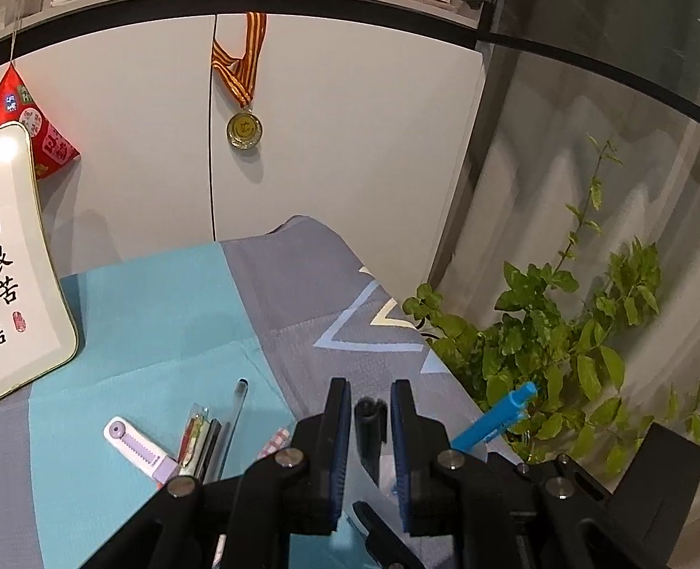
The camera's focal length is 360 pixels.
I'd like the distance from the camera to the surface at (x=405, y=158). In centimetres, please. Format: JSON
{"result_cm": 67.8}

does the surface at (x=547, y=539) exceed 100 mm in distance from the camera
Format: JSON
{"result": false}

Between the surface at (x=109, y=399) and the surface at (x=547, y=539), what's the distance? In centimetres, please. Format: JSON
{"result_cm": 32.0}

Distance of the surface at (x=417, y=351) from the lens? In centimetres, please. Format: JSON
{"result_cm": 33.9}

